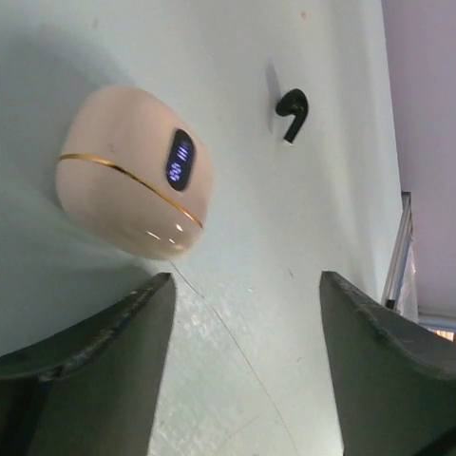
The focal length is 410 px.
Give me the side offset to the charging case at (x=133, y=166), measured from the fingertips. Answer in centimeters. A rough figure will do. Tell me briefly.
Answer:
Estimate: 3 cm left.
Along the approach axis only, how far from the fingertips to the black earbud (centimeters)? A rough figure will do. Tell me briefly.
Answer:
11 cm in the pointing direction.
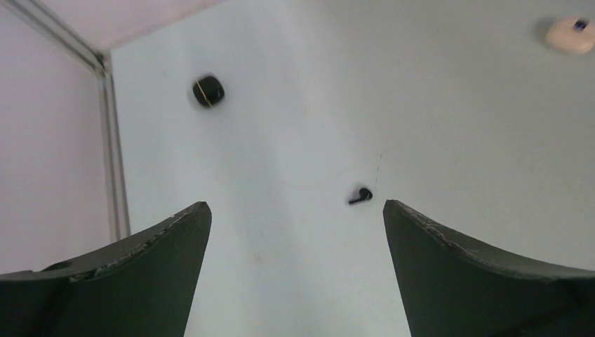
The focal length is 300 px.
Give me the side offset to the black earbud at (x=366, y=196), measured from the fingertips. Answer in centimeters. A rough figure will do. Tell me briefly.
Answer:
Estimate: 9 cm right.
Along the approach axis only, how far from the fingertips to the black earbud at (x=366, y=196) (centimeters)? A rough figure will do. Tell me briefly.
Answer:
14 cm in the pointing direction.
